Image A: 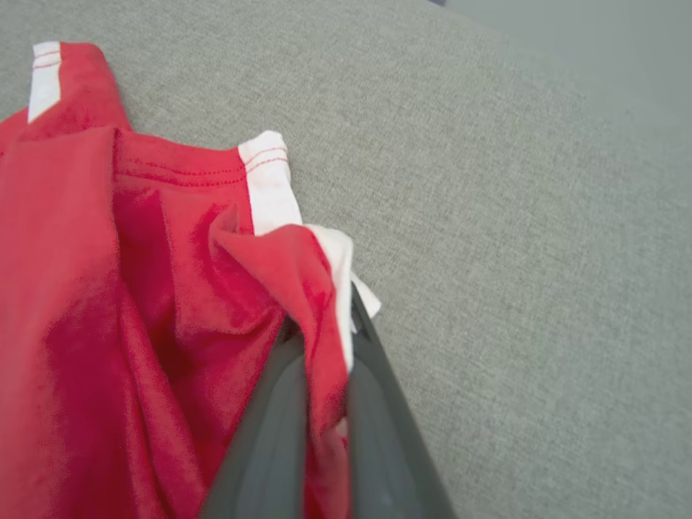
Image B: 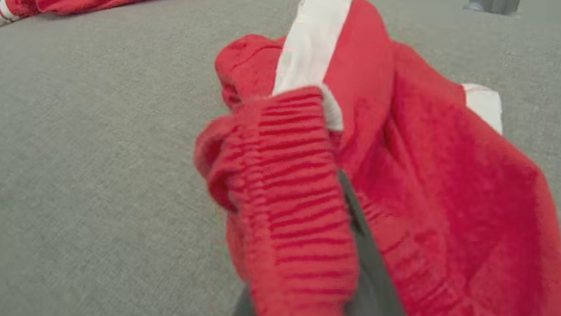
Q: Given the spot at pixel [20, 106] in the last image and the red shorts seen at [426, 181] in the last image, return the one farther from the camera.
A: the spot at pixel [20, 106] in the last image
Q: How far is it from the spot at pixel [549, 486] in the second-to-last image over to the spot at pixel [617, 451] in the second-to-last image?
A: about 3.6 centimetres
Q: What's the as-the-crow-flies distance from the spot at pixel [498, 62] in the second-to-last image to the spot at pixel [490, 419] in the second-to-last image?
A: about 21.6 centimetres
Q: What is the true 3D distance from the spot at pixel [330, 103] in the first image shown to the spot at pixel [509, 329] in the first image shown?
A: about 14.5 centimetres
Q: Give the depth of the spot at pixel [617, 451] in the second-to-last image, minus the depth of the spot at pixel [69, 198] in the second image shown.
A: -7.2 centimetres
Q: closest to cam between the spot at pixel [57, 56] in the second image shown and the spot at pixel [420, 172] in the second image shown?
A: the spot at pixel [420, 172] in the second image shown
